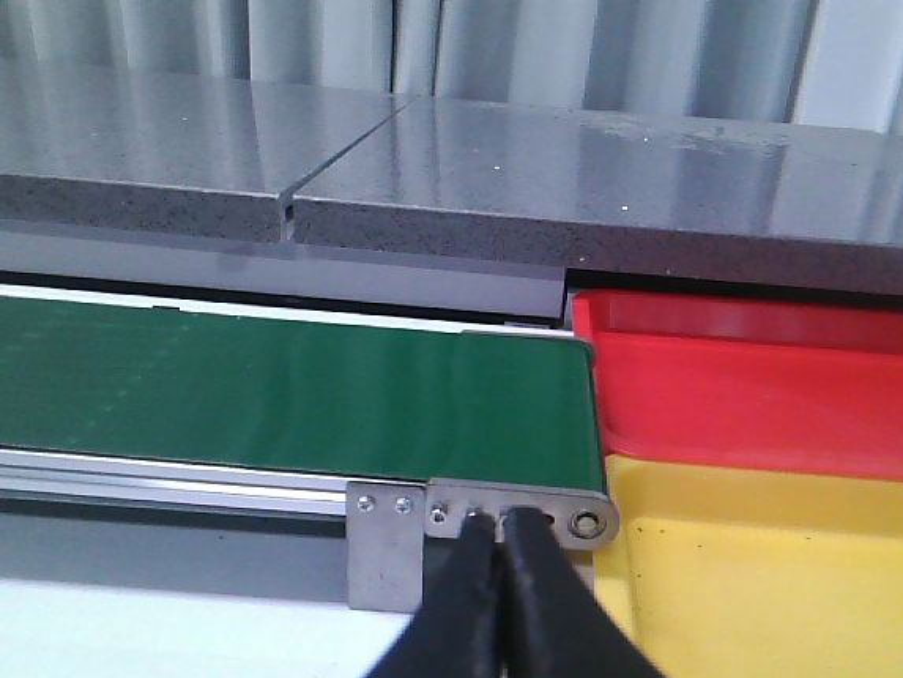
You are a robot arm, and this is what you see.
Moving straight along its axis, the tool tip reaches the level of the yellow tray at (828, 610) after 0.20 metres.
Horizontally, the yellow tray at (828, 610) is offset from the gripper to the right.
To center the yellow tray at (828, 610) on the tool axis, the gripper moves 0.15 metres right and 0.16 metres down.
